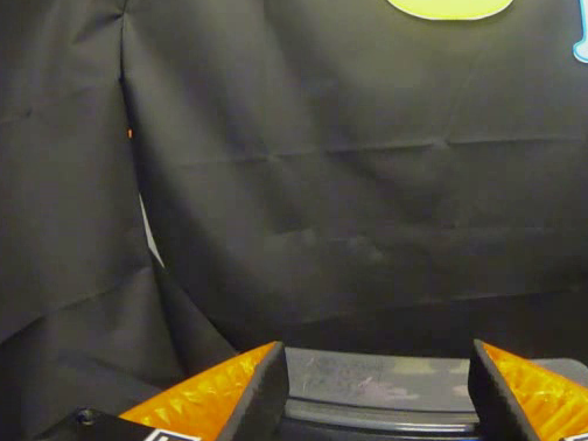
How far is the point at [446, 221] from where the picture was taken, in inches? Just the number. 27.6
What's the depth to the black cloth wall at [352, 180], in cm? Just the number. 71.2
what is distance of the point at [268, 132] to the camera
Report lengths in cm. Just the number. 68.4
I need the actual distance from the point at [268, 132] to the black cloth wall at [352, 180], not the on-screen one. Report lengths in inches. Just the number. 7.4
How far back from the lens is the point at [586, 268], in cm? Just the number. 64.1
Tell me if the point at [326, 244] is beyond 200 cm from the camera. no
